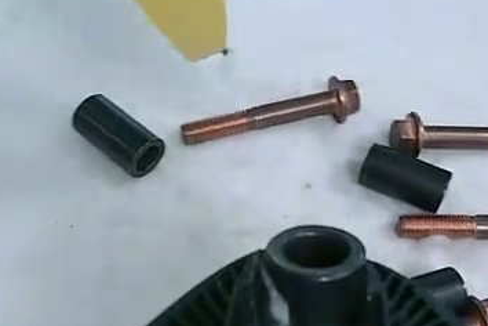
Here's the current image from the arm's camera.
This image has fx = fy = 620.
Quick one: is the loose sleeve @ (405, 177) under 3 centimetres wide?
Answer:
yep
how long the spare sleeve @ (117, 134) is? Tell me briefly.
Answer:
The estimated length of the spare sleeve @ (117, 134) is 3.5 centimetres.
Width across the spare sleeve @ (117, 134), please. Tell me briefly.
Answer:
Width-wise, the spare sleeve @ (117, 134) comes in at 1.7 centimetres.
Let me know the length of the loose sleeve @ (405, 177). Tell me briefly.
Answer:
The real-world length of the loose sleeve @ (405, 177) comes to approximately 3.3 centimetres.
